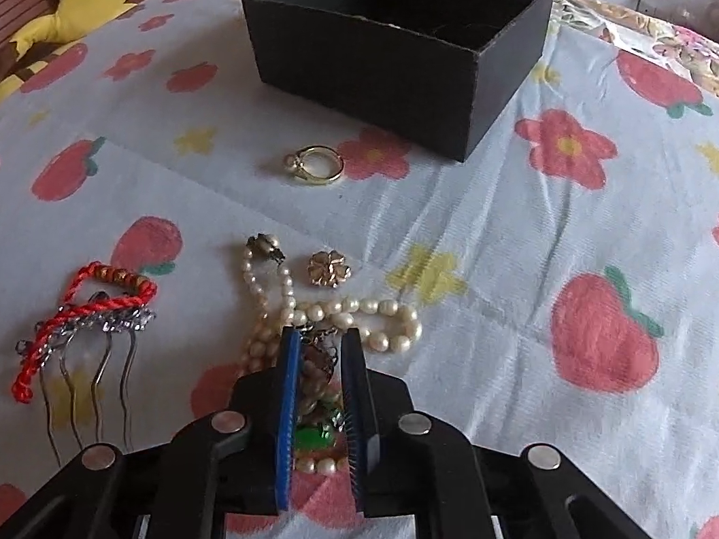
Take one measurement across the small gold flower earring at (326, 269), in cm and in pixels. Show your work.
Physical size ≈ 1.6 cm
Opposite edges: (306, 271), (350, 268)
Size in the image = √((350 - 306)² + (271 - 268)²) = 44 px
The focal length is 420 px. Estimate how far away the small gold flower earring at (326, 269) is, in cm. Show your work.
Depth = focal length × physical size / size in the image = 420 × 1.6 / 44 = 15.3 cm
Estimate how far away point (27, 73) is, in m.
0.508
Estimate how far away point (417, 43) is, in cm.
14.4
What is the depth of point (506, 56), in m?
0.156
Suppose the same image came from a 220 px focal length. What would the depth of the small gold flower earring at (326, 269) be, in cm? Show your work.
Depth = focal length × physical size / size in the image = 220 × 1.6 / 44 = 8.0 cm
